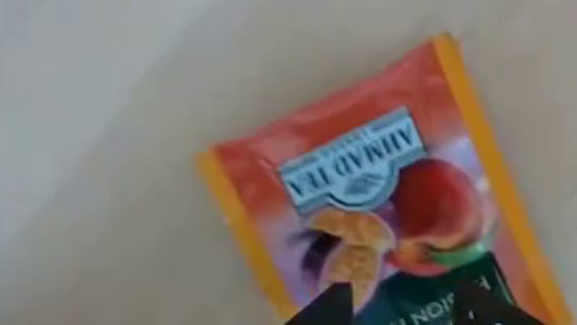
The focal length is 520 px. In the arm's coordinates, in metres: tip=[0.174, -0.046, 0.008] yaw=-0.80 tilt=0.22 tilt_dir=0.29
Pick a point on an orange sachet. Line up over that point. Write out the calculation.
Orange sachet: at (382, 218)
Going straight down, the gripper lands at: (375, 284)
Offset right in the picture ≈ 0.002 m
Offset up in the picture ≈ 0.016 m
Picture right, in the arm's axes = (cos(yaw), sin(yaw)) = (cos(-0.80), sin(-0.80)) = (0.697, -0.717)
Picture up, in the arm's axes = (-sin(yaw), cos(yaw)) = (0.717, 0.697)
Move = offset right × picture right + offset up × picture up = 0.002 × (0.697, -0.717) + 0.016 × (0.717, 0.697) = (0.013, 0.010) m
New position = tip + move = (0.174, -0.046) + (0.013, 0.010) = (0.187, -0.036) m
Distance to move = √(0.013² + 0.010²) = 0.016 m
Lined up before moving (within 0.02 m)? 0.016 < 0.02, so yes
